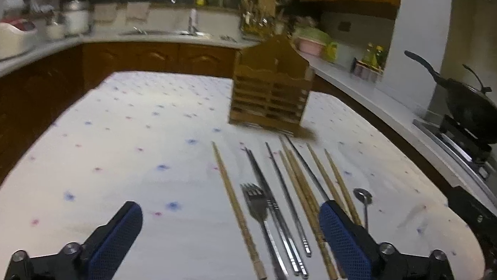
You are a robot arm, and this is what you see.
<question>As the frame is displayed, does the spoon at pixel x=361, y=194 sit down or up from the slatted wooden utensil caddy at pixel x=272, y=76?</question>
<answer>Down.</answer>
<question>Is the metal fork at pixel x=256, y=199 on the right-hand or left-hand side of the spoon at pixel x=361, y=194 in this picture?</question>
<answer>Left.</answer>
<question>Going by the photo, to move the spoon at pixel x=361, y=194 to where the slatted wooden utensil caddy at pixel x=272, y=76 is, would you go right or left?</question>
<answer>Left.</answer>
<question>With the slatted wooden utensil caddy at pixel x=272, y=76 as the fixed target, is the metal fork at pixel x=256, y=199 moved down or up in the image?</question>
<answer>Up.</answer>
